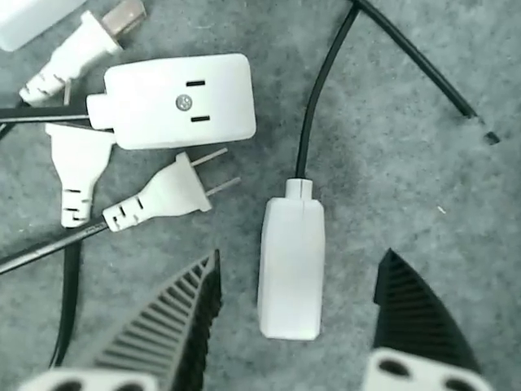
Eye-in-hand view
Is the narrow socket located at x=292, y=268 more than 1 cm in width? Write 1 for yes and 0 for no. 1
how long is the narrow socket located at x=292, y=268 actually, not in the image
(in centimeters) ~5.9 cm.
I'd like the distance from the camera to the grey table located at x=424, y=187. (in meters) ~0.165 m.
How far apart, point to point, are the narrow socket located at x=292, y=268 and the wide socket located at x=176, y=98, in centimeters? ~7.4 cm.
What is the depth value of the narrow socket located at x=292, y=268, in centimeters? ~13.4 cm.
